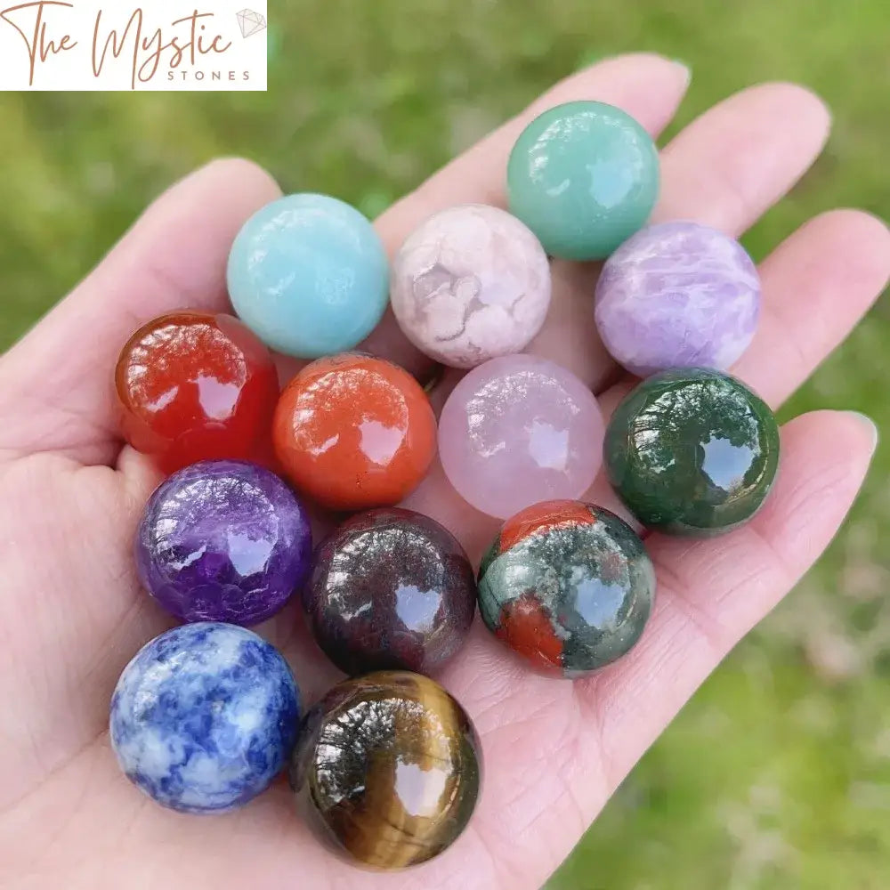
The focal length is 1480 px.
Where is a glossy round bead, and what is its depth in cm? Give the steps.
Pixel: (386, 769)
Edges: (381, 671), (393, 867)
Span in pixels = sqrt((393 - 381)^2 + (867 - 671)^2) = 196 px
True span: about 2.0 cm
Distance from the camera = focal length * true span / span in pixels = 1480 * 2.0 / 196 = 15.1 cm
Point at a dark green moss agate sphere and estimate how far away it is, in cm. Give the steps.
Pixel: (692, 451)
Edges: (605, 440), (778, 462)
Span in pixels = sqrt((778 - 605)^2 + (462 - 440)^2) = 174 px
True span: about 2.0 cm
Distance from the camera = focal length * true span / span in pixels = 1480 * 2.0 / 174 = 17.0 cm
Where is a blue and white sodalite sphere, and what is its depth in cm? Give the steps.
Pixel: (205, 717)
Edges: (146, 792), (263, 641)
Span in pixels = sqrt((263 - 146)^2 + (792 - 641)^2) = 191 px
True span: about 2.0 cm
Distance from the camera = focal length * true span / span in pixels = 1480 * 2.0 / 191 = 15.5 cm
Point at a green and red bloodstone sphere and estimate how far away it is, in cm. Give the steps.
Pixel: (566, 586)
Edges: (497, 538), (637, 637)
Span in pixels = sqrt((637 - 497)^2 + (637 - 538)^2) = 171 px
True span: about 1.9 cm
Distance from the camera = focal length * true span / span in pixels = 1480 * 1.9 / 171 = 16.4 cm
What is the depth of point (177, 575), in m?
0.17
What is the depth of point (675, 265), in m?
0.18
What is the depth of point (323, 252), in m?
0.18
